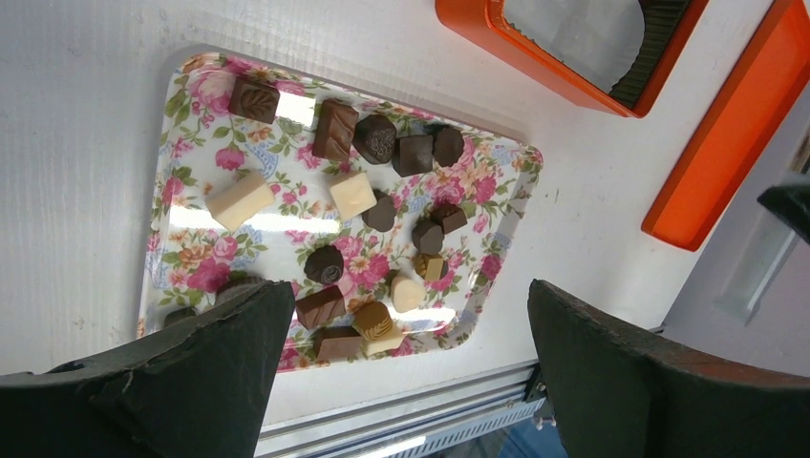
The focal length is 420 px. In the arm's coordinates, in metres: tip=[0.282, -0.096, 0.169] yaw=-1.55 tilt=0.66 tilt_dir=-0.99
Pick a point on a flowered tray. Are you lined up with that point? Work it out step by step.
Flowered tray: pixel (218, 145)
Spot straight below the gripper: (278, 157)
Error right in the picture ≈ -0.033 m
Error up in the picture ≈ 0.014 m
Picture right, in the arm's axes = (cos(yaw), sin(yaw)) = (cos(-1.55), sin(-1.55)) = (0.021, -1.000)
Picture up, in the arm's axes = (-sin(yaw), cos(yaw)) = (1.000, 0.021)
Move = error right * picture right + error up * picture up = -0.033 * (0.021, -1.000) + 0.014 * (1.000, 0.021) = (0.013, 0.033) m
Target = tip + move = (0.282, -0.096) + (0.013, 0.033) = (0.295, -0.063) m
Length of the move = sqrt(0.013^2 + 0.033^2) = 0.035 m
Lined up (within 0.02 m)? 0.035 >= 0.02, so no
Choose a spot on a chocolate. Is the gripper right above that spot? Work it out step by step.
Chocolate: pixel (338, 116)
Spot straight below the gripper: (278, 157)
Error right in the picture ≈ 0.036 m
Error up in the picture ≈ 0.022 m
Picture right, in the arm's axes = (cos(yaw), sin(yaw)) = (cos(-1.55), sin(-1.55)) = (0.021, -1.000)
Picture up, in the arm's axes = (-sin(yaw), cos(yaw)) = (1.000, 0.021)
Move = error right * picture right + error up * picture up = 0.036 * (0.021, -1.000) + 0.022 * (1.000, 0.021) = (0.023, -0.036) m
Target = tip + move = (0.282, -0.096) + (0.023, -0.036) = (0.305, -0.132) m
Length of the move = sqrt(0.023^2 + (-0.036)^2) = 0.043 m
Lined up (within 0.02 m)? 0.043 >= 0.02, so no
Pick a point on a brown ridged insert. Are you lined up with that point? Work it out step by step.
Brown ridged insert: pixel (631, 83)
Spot straight below the gripper: (278, 157)
Error right in the picture ≈ 0.297 m
Error up in the picture ≈ 0.020 m
Picture right, in the arm's axes = (cos(yaw), sin(yaw)) = (cos(-1.55), sin(-1.55)) = (0.021, -1.000)
Picture up, in the arm's axes = (-sin(yaw), cos(yaw)) = (1.000, 0.021)
Move = error right * picture right + error up * picture up = 0.297 * (0.021, -1.000) + 0.020 * (1.000, 0.021) = (0.026, -0.297) m
Target = tip + move = (0.282, -0.096) + (0.026, -0.297) = (0.308, -0.393) m
Length of the move = sqrt(0.026^2 + (-0.297)^2) = 0.298 m
Lined up (within 0.02 m)? 0.298 >= 0.02, so no
